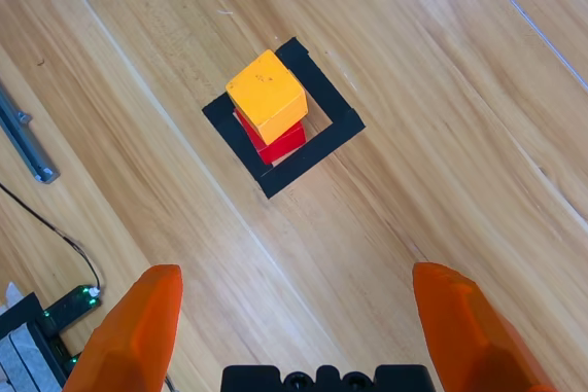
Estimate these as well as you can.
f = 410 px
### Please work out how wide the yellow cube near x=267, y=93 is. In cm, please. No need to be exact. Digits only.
4

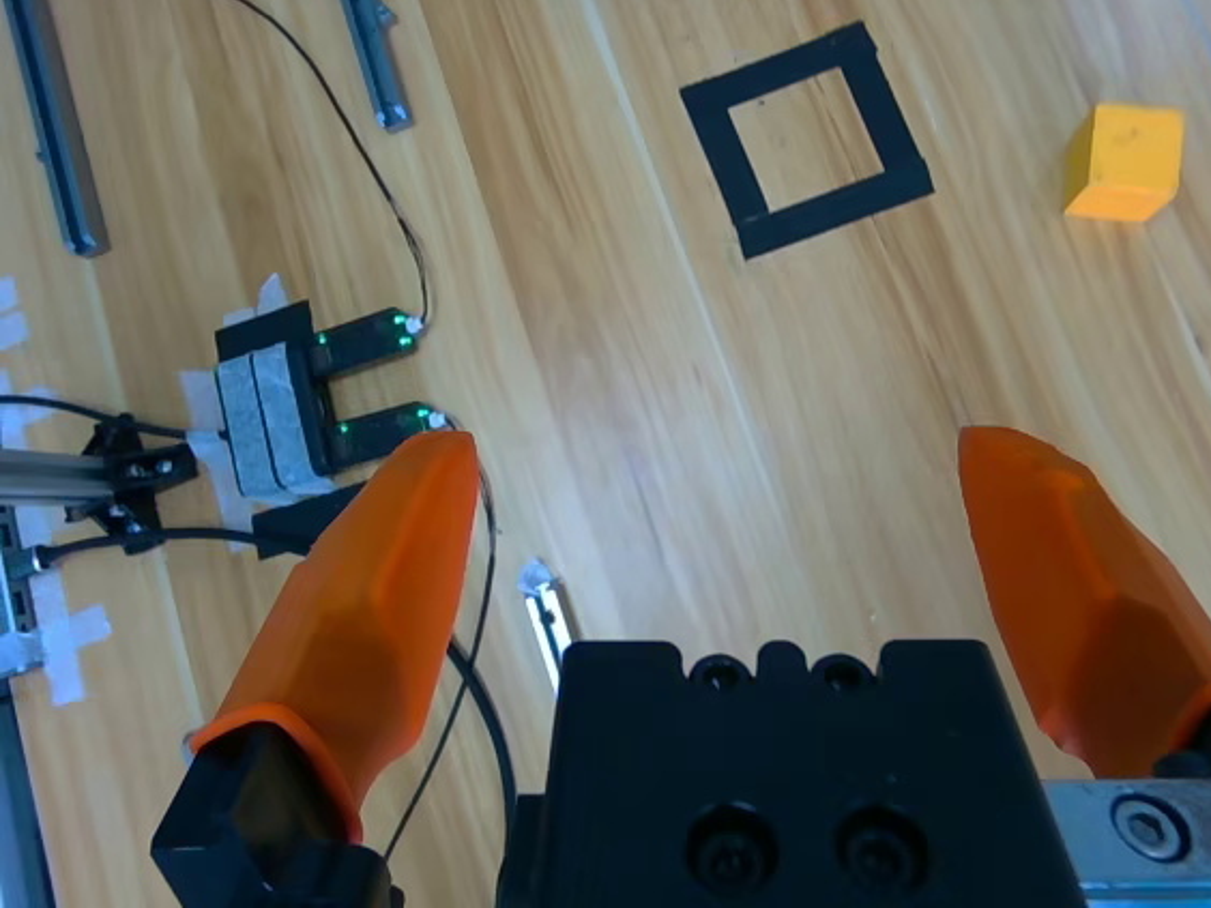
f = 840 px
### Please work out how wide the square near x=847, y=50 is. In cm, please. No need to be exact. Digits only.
10

